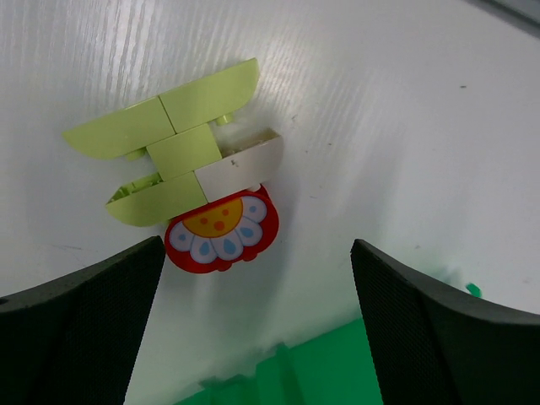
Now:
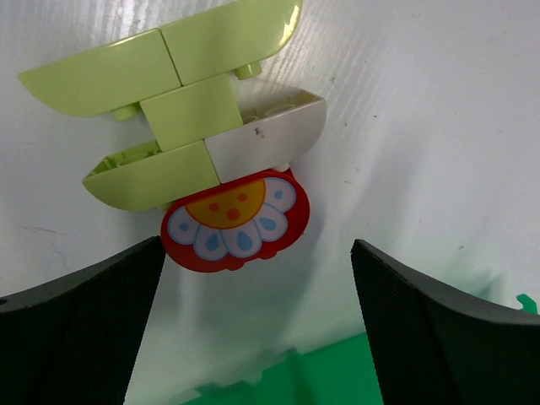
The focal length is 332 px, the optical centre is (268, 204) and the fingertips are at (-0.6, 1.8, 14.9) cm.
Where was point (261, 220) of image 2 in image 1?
[241, 229]
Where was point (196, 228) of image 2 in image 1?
[191, 238]
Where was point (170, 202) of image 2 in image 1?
[170, 218]
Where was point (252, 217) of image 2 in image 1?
[234, 227]
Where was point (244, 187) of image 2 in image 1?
[226, 205]
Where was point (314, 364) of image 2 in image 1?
[300, 357]
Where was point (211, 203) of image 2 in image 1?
[202, 218]
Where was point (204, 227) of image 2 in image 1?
[197, 237]
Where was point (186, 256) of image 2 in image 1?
[184, 261]
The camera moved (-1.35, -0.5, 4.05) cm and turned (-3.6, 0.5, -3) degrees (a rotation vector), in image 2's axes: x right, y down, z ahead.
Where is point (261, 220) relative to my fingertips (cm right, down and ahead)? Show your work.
Match in image 1: (241, 229)
Lens distortion: small
Without the rotation = (241, 229) rotated by (3.6, -0.5, 3) degrees = (237, 207)
Shift in x = 237 − 261 = -24 px
Pixels from centre = 237 − 268 = -31 px
Depth = (focal length × move right − pixels from centre × move ahead) / shift = (332 × (-1.35) − (-31) × 4.05) / (-24) = (-448.2 − (-125.55)) / (-24) = -322.65 / (-24) = 13.4 cm
Right of the camera = (x − centre x) × depth / focal length = (261 − 268) × 13.4 / 332 = -0.3 cm
Down from the camera = (y − centre y) × depth / focal length = (220 − 204) × 13.4 / 332 = 0.6 cm
From the fingertips = (right, down, depth) − fingertips = (-0.3, 0.6, 13.4) − (-0.6, 1.8, 14.9) = (0.3, -1.2, -1.5) cm
Is that point where the fingertips would close? no
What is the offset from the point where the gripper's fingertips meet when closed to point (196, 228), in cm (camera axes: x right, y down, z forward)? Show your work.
Match in image 1: (191, 238)
Lens distortion: small
Without the rotation = (191, 238) rotated by (3.6, -0.5, 3) degrees = (187, 213)
Shift in y = 213 − 228 = -15 px
Pixels from centre = 213 − 204 = 9 px
Depth = (focal length × move down − pixels from centre × move ahead) / shift = (332 × (-0.5) − 9 × 4.05) / (-15) = (-166 − 36.45) / (-15) = -202.45 / (-15) = 13.5 cm
Right of the camera = (x − centre x) × depth / focal length = (196 − 268) × 13.5 / 332 = -2.9 cm
Down from the camera = (y − centre y) × depth / focal length = (228 − 204) × 13.5 / 332 = 1.0 cm
From the fingertips = (right, down, depth) − fingertips = (-2.9, 1.0, 13.5) − (-0.6, 1.8, 14.9) = (-2.3, -0.8, -1.4) cm
Is that point where the fingertips would close? maybe
